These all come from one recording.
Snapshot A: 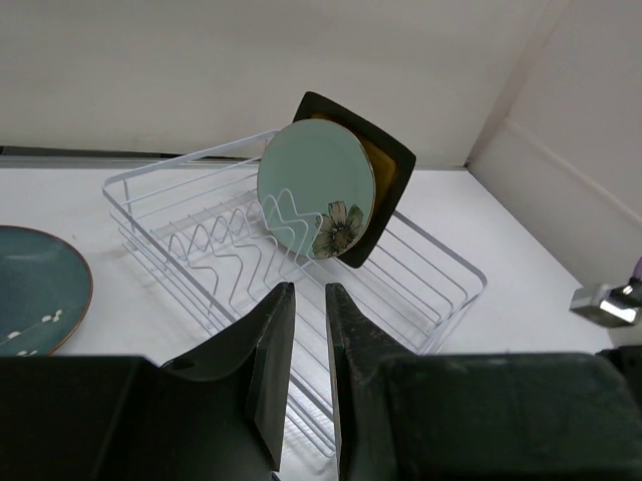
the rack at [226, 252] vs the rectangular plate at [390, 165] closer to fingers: the rectangular plate
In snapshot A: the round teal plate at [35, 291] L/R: left
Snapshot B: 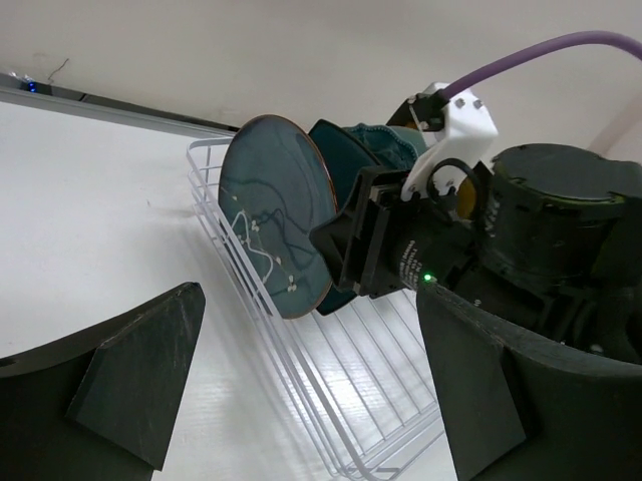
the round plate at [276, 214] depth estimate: 40.6 centimeters
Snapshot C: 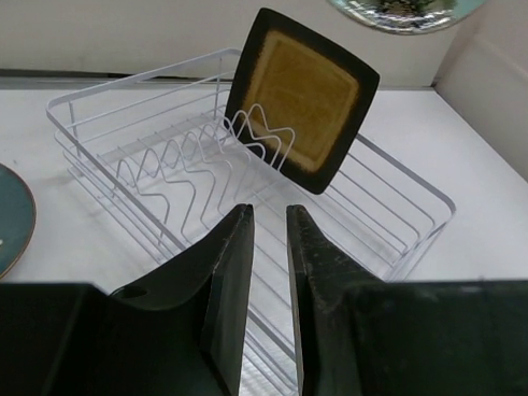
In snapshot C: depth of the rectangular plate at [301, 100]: 54.9 centimeters
